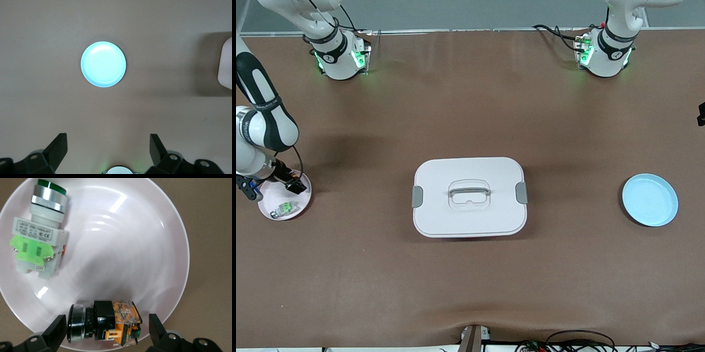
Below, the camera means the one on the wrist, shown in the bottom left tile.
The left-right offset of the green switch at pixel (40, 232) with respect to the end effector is 0.056 m to the left.
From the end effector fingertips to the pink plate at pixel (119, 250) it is 0.078 m.
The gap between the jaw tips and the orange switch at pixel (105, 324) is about 0.038 m.
